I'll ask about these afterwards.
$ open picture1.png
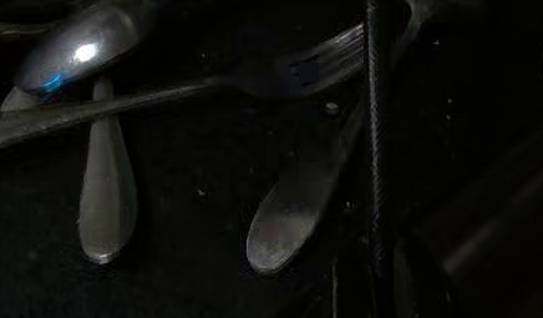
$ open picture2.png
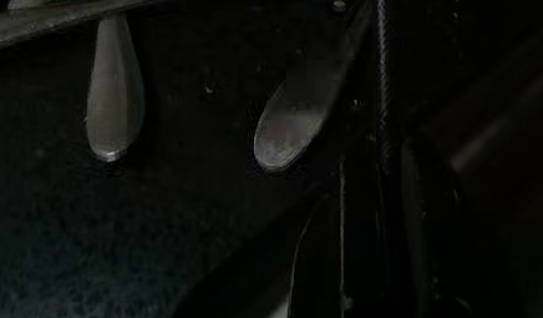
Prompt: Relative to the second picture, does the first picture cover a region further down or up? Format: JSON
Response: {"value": "up"}

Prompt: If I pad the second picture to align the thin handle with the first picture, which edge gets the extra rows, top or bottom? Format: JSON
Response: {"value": "top"}

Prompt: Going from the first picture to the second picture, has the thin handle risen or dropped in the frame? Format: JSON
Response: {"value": "risen"}

